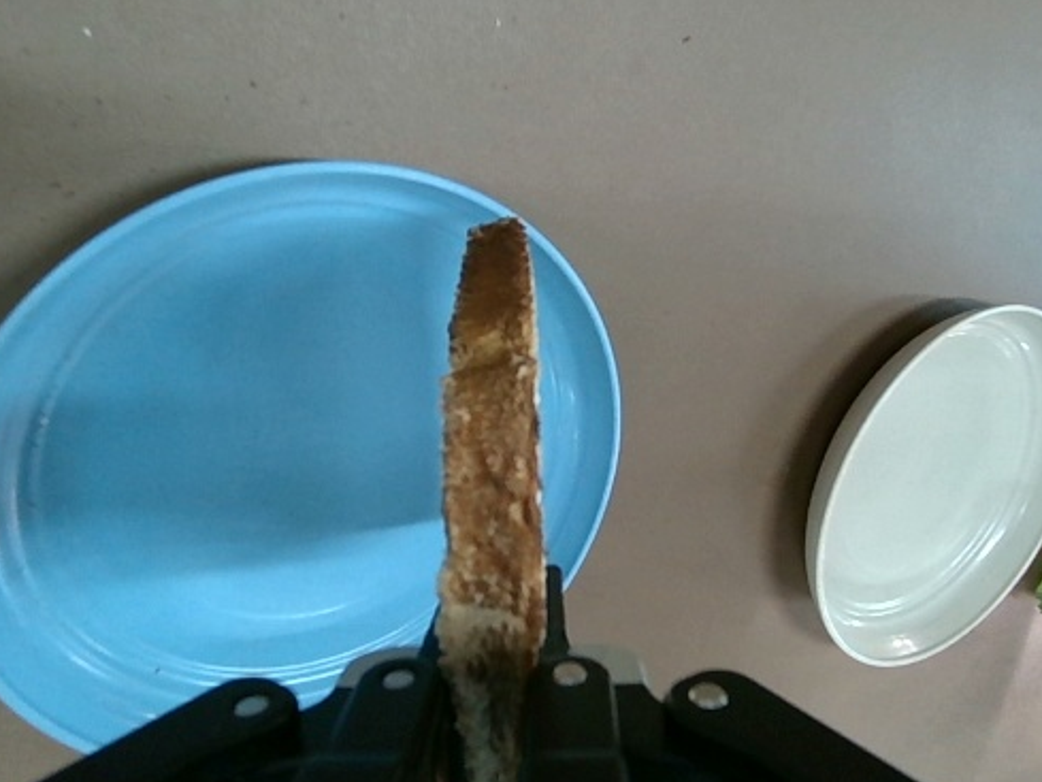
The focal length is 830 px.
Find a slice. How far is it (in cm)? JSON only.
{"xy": [493, 591], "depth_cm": 11.3}
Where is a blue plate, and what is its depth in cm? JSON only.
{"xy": [190, 474], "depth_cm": 24.4}
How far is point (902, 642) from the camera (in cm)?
44.2
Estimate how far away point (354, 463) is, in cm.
27.0
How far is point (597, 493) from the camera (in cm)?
30.1
